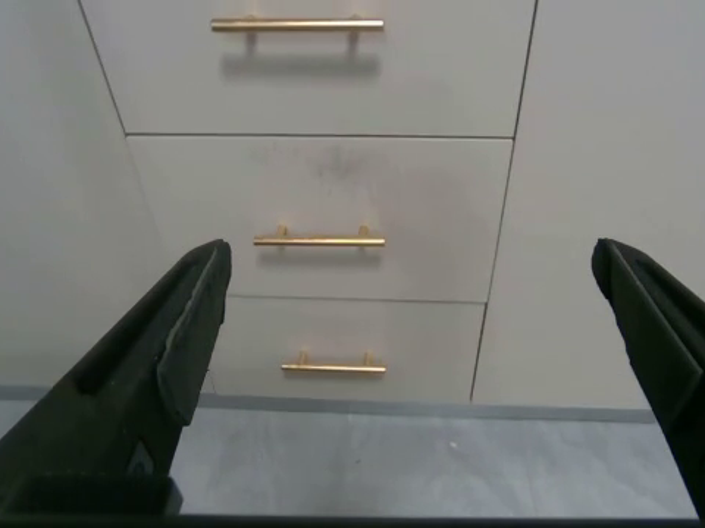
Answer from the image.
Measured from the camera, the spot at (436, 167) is 51.6 cm away.
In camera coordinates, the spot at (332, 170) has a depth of 53.0 cm.
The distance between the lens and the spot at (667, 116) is 45.6 cm.
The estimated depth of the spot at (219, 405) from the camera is 85.7 cm.
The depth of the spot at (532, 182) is 51.8 cm.
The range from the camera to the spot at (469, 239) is 57.4 cm.
